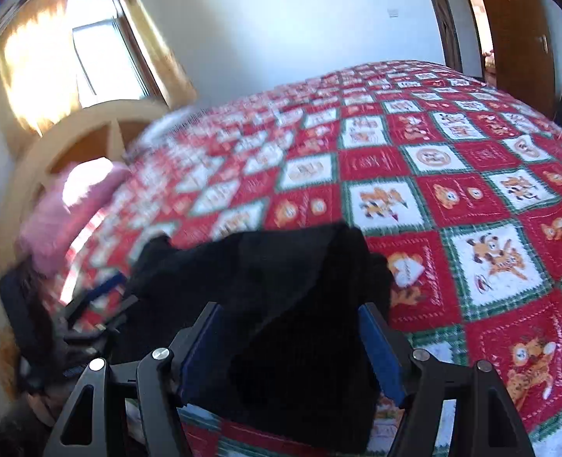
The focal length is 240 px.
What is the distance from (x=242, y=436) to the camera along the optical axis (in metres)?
0.135

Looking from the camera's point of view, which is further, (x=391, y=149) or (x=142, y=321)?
(x=391, y=149)

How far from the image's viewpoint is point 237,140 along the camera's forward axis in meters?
0.629

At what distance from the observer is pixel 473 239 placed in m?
0.169

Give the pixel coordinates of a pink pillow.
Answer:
(77, 204)

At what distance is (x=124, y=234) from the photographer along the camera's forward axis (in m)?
0.446

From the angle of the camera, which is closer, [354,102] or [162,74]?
[354,102]

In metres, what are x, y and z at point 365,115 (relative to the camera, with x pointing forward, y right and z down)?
(0.455, 0.181, -0.249)

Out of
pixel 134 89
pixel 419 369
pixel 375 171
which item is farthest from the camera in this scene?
pixel 134 89

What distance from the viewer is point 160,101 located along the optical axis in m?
1.536

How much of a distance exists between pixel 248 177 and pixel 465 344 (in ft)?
1.312

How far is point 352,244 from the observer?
14.4 centimetres

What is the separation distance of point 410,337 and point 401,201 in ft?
0.498

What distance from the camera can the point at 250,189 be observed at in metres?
0.380

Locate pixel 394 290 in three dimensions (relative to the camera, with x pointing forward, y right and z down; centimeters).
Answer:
(17.3, 9.2, 4.9)

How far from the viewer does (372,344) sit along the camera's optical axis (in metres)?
0.082

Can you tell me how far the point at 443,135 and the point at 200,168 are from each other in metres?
0.533

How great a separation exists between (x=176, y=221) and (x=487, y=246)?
44.4cm
